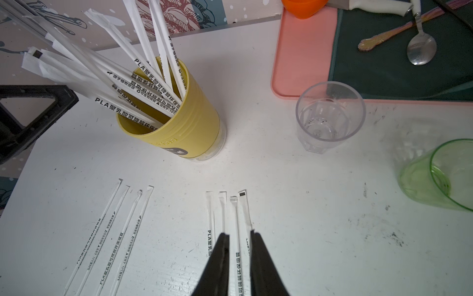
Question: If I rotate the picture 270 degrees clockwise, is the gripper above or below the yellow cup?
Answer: above

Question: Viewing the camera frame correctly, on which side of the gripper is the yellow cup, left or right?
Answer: left

